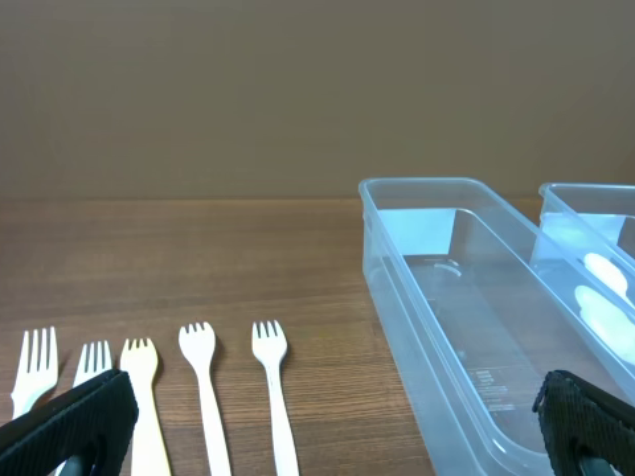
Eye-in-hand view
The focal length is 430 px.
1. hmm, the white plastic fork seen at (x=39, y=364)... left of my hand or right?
left
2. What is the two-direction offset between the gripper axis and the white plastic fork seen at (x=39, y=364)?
left: 23.4 cm and down: 16.0 cm
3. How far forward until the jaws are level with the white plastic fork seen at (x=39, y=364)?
18.2 cm
